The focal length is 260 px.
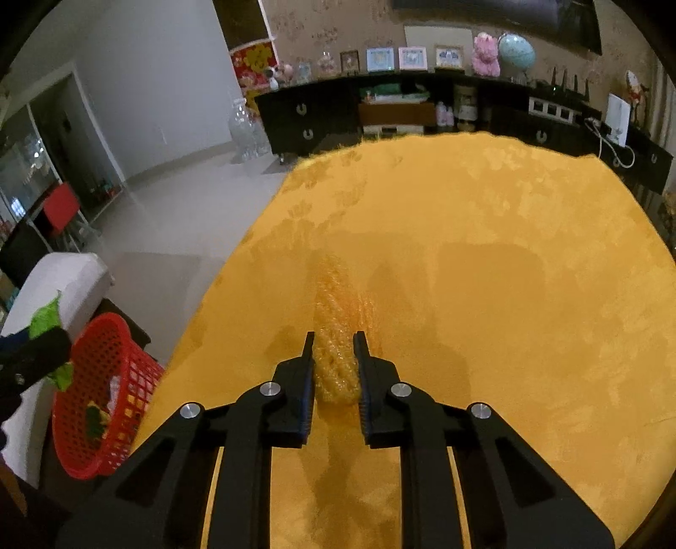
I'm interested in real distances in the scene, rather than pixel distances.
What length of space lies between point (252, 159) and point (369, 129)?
32.23 inches

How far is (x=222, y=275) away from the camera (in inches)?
9.03

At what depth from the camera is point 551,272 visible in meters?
0.161

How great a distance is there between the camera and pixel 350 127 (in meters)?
1.061

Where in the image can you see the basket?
[102,401]

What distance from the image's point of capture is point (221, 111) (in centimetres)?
154.2

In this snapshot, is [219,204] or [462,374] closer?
[462,374]

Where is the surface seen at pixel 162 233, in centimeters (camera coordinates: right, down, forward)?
(-93.8, -24.3, 117.7)

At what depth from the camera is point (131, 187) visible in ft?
7.490

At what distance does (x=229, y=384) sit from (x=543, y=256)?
0.269 metres

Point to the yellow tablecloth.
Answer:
(486,254)

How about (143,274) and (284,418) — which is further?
(143,274)

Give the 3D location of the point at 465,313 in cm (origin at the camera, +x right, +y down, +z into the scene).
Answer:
(8.7, 2.4, 15.9)

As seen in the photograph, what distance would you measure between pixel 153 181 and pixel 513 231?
109.94 inches

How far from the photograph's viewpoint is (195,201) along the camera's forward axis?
4.294 feet

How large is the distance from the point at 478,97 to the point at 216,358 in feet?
4.376

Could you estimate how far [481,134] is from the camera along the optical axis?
0.353 m

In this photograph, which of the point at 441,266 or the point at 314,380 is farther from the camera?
the point at 441,266

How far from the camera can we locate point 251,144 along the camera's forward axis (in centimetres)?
147.0
